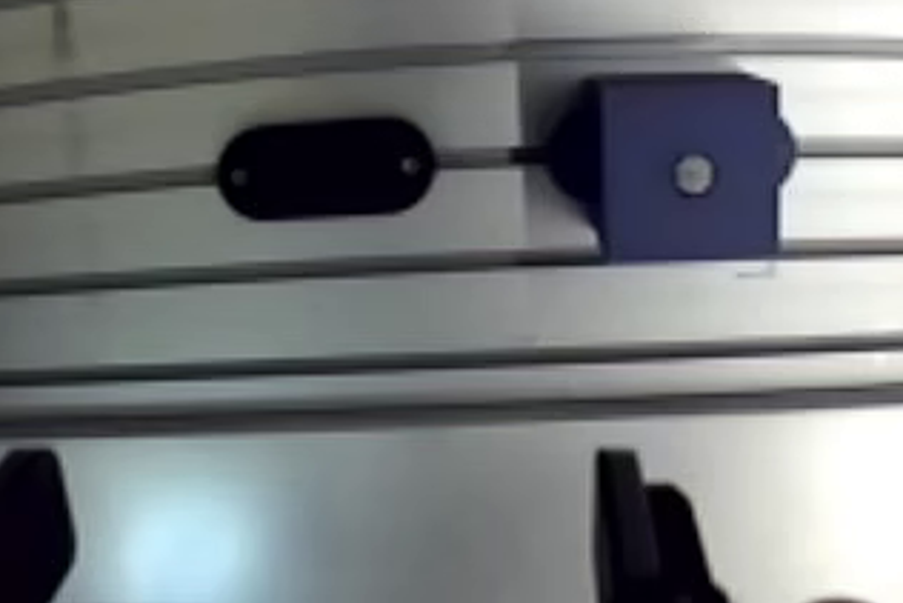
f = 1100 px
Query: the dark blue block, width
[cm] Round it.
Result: 8 cm
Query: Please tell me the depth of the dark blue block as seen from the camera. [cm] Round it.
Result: 44 cm
